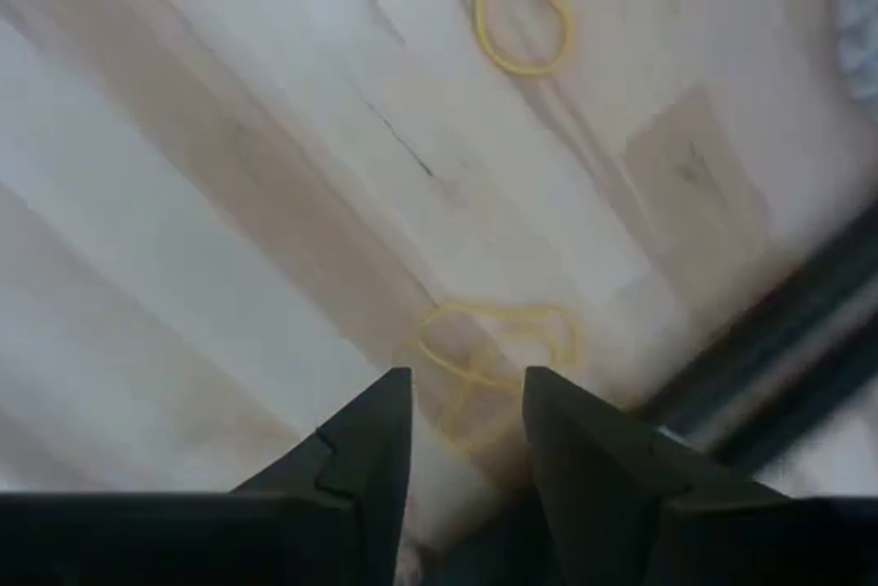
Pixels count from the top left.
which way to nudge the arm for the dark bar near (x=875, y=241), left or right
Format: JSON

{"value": "right"}

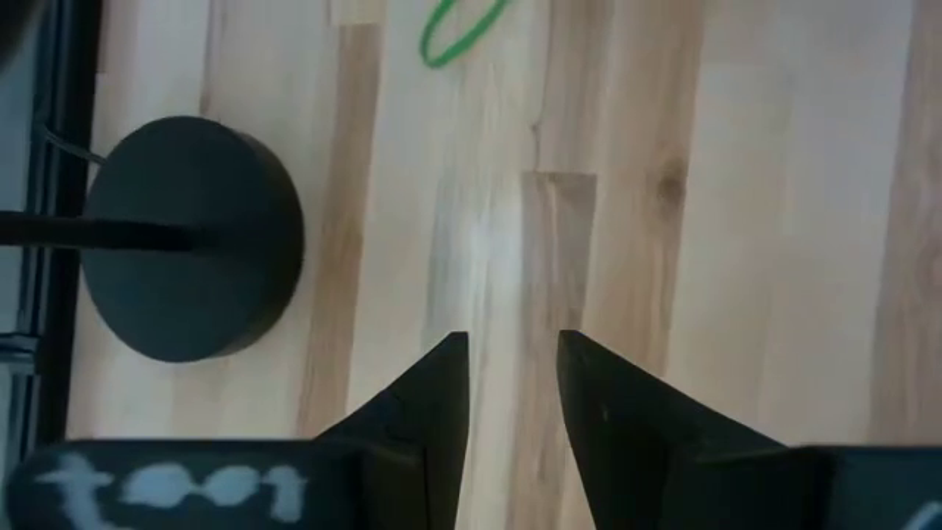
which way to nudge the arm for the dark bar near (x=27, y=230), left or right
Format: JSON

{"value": "left"}

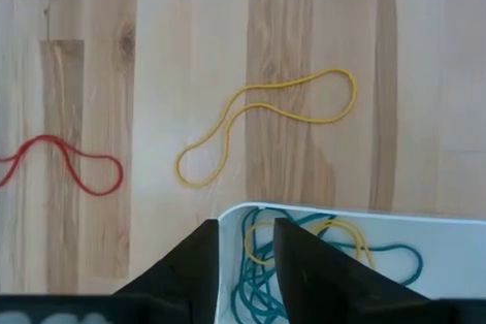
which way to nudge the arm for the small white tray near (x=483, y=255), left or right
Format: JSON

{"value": "right"}

